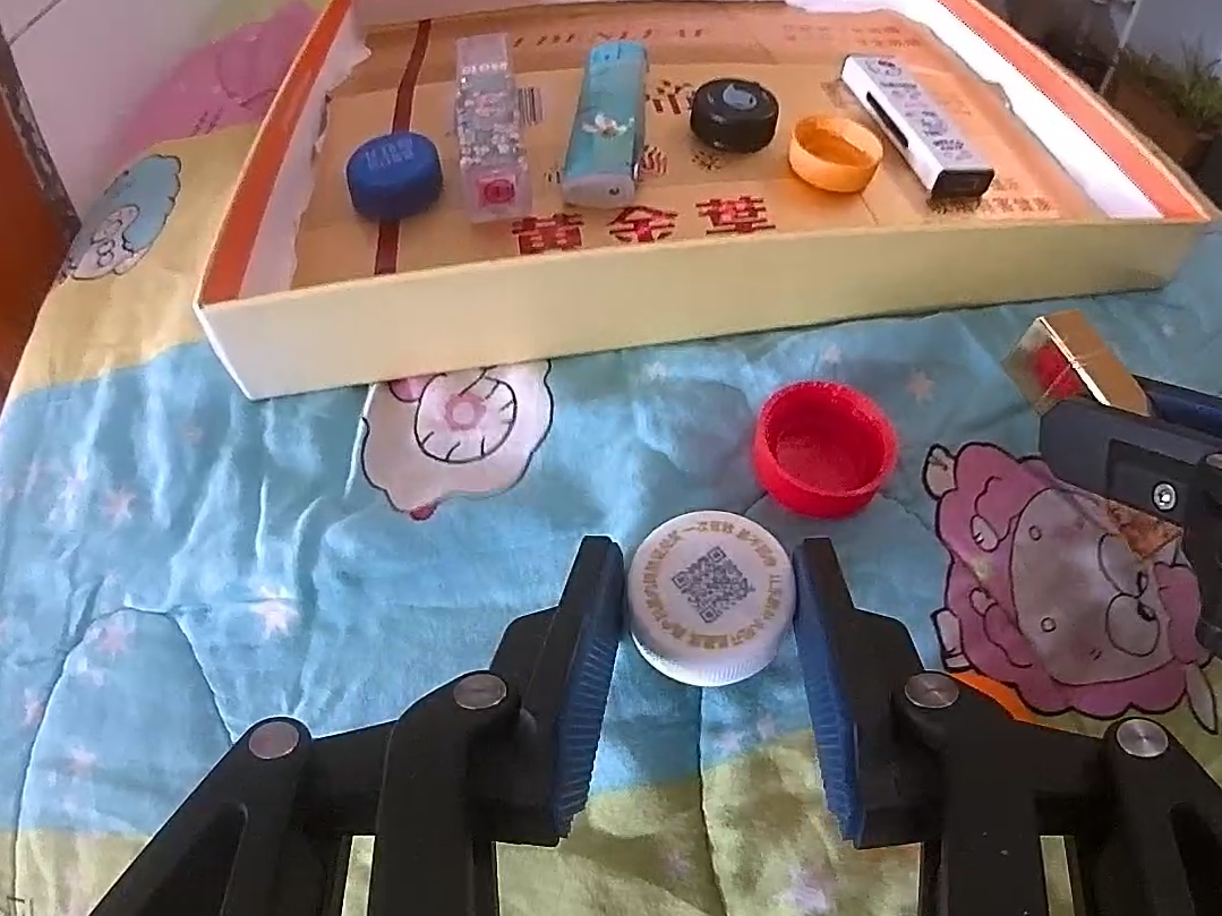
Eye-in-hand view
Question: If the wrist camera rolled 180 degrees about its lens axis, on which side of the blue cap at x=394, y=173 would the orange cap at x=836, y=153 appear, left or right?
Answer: left

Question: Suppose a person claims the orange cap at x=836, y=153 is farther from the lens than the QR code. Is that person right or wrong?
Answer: right

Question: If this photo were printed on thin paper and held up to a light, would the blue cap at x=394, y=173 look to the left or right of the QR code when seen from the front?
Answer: left

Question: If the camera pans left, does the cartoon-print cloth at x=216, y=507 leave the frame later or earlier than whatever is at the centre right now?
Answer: later

